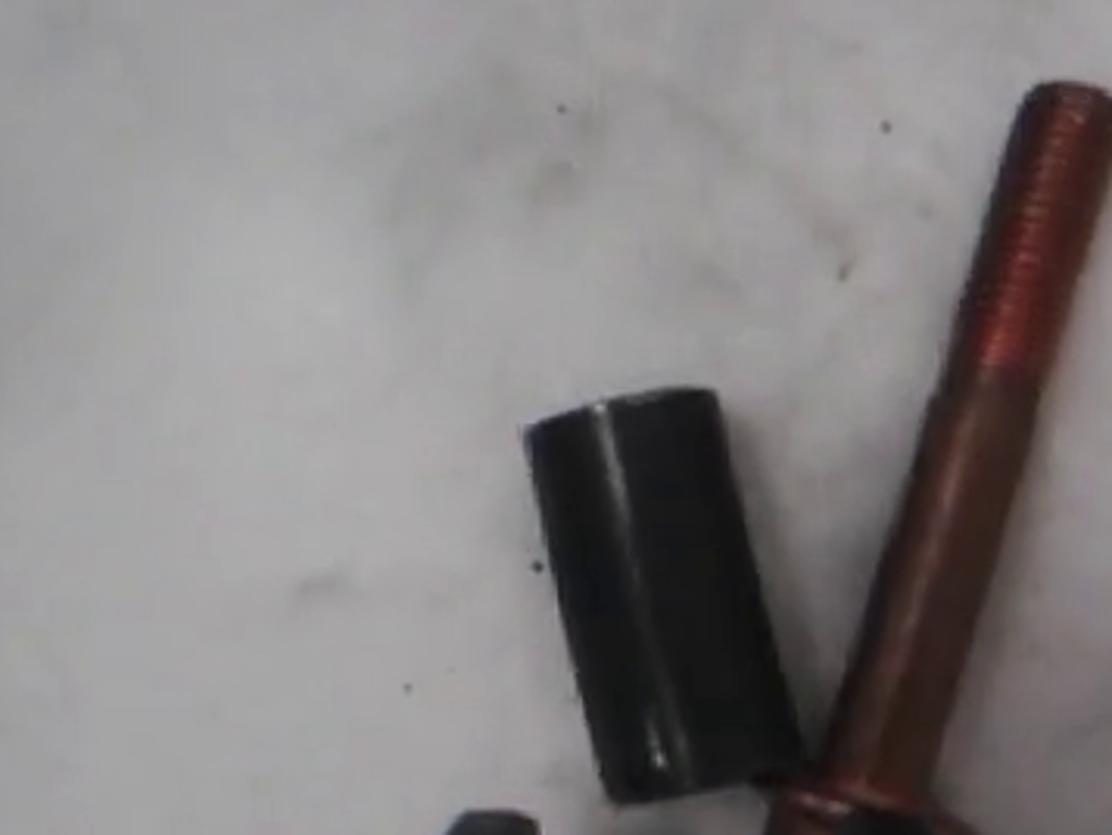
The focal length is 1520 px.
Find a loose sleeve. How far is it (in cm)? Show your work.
Pixel: (668, 590)
Edge pixels: (613, 401), (708, 792)
Span in pixels = √((708 − 613)² + (792 − 401)²) = 402 px
Physical span ≈ 3.3 cm
Depth = focal length × physical span ÷ span in pixels = 1520 × 3.3 ÷ 402 = 12.5 cm
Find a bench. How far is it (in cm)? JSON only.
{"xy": [73, 204], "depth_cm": 15.1}
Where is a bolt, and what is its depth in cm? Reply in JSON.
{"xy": [954, 496], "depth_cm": 12.8}
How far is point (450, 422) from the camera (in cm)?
14.4
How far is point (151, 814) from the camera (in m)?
0.147
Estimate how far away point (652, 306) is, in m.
0.141
